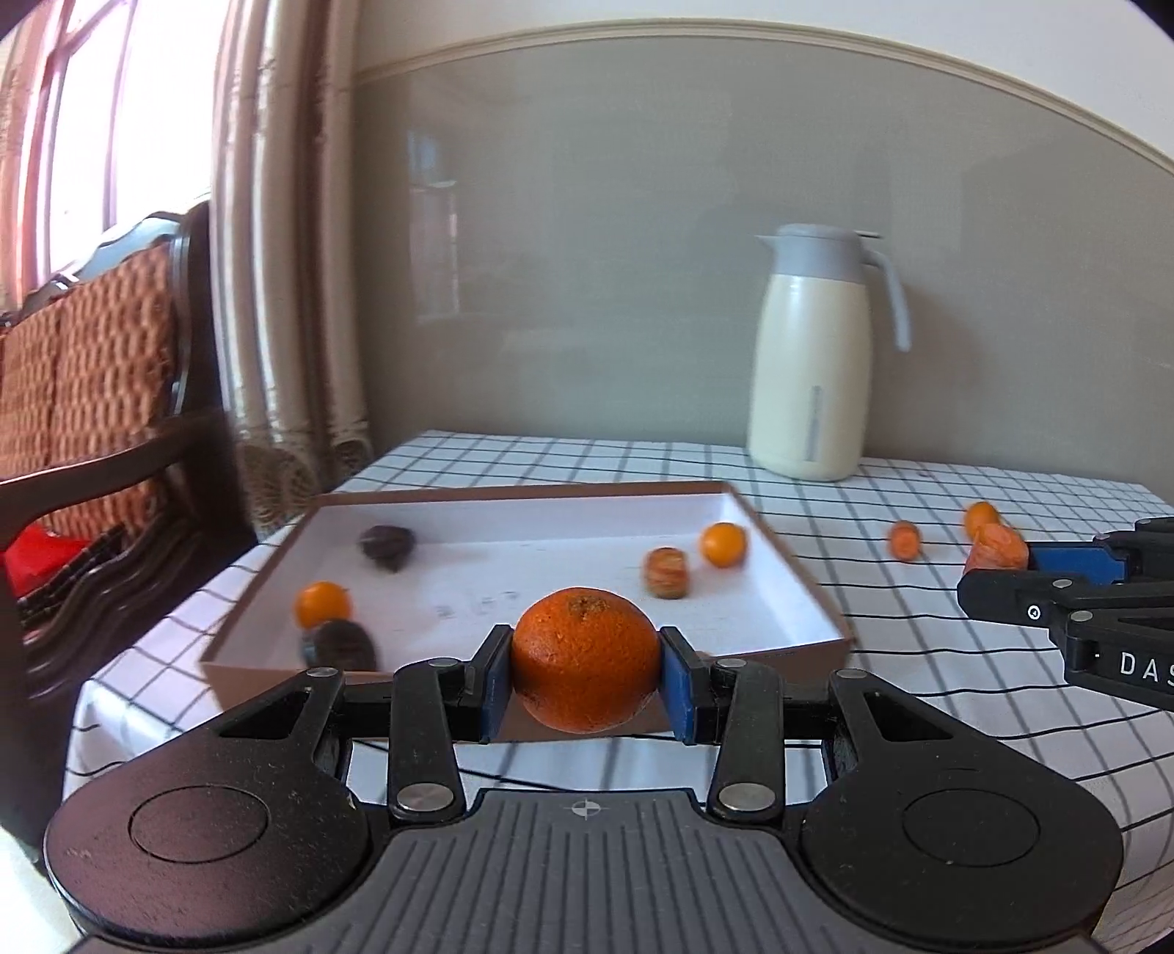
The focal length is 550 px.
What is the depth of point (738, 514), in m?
0.413
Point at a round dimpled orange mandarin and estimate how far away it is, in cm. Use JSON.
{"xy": [585, 659], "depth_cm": 12.6}
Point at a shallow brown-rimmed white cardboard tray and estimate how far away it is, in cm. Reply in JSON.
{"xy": [800, 588], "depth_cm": 30.6}
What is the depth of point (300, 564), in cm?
35.6
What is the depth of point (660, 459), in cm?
62.9
